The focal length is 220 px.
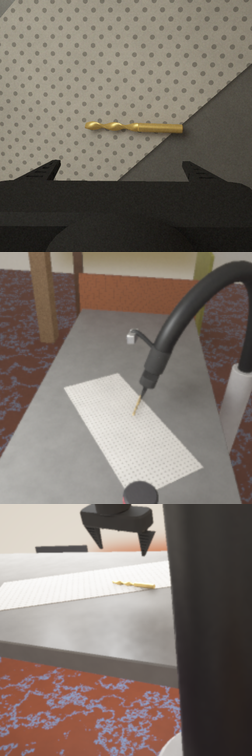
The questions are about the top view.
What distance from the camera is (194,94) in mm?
212

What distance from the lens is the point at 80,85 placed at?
0.222 meters

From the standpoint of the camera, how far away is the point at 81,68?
0.220 meters

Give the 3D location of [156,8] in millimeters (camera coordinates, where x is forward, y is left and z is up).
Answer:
(206, -29, 112)

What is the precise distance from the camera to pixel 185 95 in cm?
21.3

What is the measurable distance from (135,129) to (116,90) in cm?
4.3

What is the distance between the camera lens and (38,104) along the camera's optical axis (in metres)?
0.229

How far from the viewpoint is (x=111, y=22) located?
212 mm

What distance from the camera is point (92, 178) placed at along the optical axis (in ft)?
0.766

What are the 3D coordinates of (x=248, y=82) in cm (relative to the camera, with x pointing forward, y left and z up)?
(20.8, -11.8, 4.2)

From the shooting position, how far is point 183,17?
205 mm

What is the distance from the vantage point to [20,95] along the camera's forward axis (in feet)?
0.754

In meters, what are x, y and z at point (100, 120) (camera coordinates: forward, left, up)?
(0.225, 0.027, 0.006)
